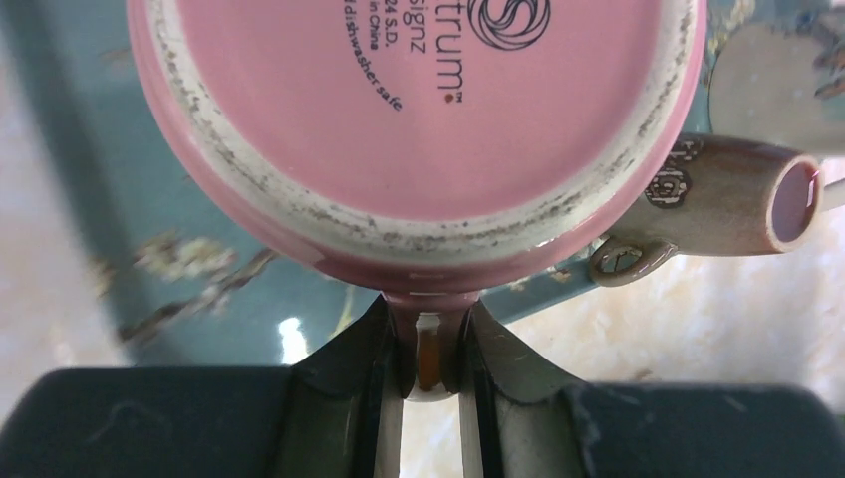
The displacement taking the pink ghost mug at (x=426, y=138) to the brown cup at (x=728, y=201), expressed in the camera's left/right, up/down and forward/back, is 0.127 m right, 0.001 m down and 0.106 m forward.
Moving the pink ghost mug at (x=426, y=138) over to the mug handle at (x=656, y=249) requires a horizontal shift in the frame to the right.
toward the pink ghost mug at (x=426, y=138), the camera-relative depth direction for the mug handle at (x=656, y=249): closer
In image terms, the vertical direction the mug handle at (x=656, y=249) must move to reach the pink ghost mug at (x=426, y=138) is up.
